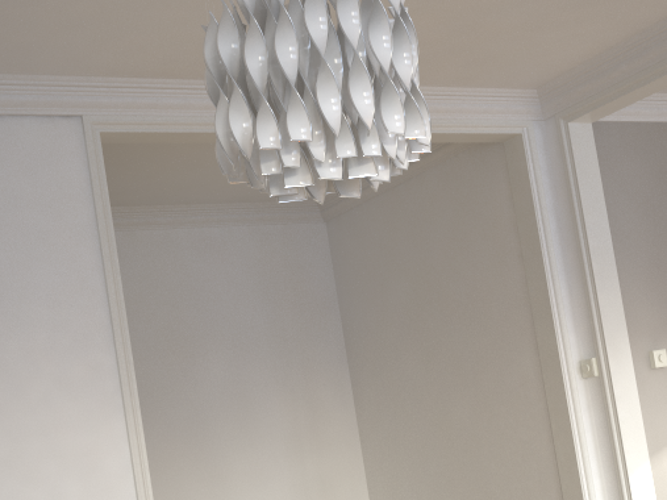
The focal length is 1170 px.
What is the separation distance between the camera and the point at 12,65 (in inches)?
164

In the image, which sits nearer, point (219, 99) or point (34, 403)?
point (219, 99)

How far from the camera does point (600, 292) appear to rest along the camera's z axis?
17.3 ft

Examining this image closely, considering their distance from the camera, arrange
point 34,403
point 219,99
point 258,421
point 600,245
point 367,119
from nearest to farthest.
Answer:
point 367,119 → point 219,99 → point 34,403 → point 600,245 → point 258,421

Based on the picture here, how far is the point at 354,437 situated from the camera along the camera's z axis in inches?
273

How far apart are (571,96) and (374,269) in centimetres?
181

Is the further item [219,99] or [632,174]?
[632,174]

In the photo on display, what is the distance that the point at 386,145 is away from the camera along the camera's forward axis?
1865 mm

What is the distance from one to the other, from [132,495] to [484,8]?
2174mm

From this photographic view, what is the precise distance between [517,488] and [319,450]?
5.08 ft

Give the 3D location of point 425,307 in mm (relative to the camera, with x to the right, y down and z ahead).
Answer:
(495, 307, 6250)

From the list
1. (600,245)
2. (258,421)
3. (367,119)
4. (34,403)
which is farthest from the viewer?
(258,421)

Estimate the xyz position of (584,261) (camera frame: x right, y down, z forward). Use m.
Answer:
(1.15, 0.05, 5.30)

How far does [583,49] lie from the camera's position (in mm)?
4927

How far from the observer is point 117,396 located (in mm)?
4278

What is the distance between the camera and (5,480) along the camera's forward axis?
13.2 feet

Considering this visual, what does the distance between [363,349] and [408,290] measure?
2.06ft

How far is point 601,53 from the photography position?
5.01m

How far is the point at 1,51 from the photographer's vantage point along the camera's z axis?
4045mm

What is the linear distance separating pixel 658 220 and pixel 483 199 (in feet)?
2.88

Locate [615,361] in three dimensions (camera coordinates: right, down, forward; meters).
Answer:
(1.28, 0.50, 5.22)

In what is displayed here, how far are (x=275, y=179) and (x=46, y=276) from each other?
252 centimetres
